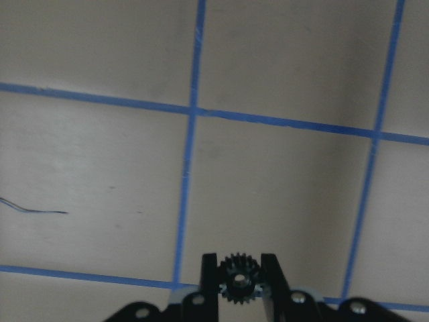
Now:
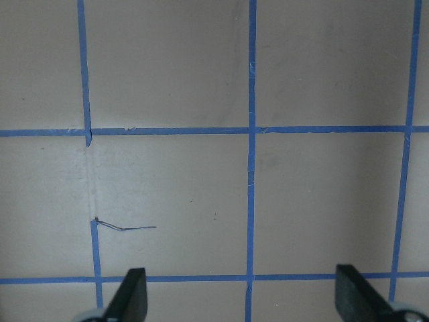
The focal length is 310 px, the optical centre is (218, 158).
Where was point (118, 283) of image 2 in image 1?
[17, 274]
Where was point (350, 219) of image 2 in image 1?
[297, 231]
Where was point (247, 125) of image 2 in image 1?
[187, 104]
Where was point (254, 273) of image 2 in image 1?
[181, 281]
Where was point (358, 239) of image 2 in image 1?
[304, 255]
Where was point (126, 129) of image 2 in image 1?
[39, 88]
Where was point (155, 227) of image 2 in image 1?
[67, 213]
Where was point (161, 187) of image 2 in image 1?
[77, 166]
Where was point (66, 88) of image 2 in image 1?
out of view
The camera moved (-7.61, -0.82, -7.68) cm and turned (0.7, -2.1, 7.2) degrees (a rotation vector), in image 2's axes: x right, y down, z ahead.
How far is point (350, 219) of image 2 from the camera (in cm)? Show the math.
Match in image 1: (297, 231)
Lens distortion: small
With the camera's turn undone = (297, 231) rotated by (-0.7, 2.1, -7.2) degrees = (318, 224)
Disparity in x = 318 − 350 = -32 px
Pixels from centre = 318 − 218 = 100 px
Depth = (focal length × move right − pixels from centre × move ahead) / disparity = (310 × (-7.61) − 100 × (-7.68)) / (-32) = (-2359.1 − (-768)) / (-32) = -1591.1 / (-32) = 49.7 cm
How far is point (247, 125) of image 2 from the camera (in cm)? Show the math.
Match in image 1: (187, 104)
Lens distortion: small
With the camera's turn undone = (187, 104) rotated by (-0.7, 2.1, -7.2) degrees = (192, 112)
Disparity in x = 192 − 247 = -55 px
Pixels from centre = 192 − 218 = -26 px
Depth = (focal length × move right − pixels from centre × move ahead) / disparity = (310 × (-7.61) − (-26) × (-7.68)) / (-55) = (-2359.1 − 199.68) / (-55) = -2558.78 / (-55) = 46.5 cm
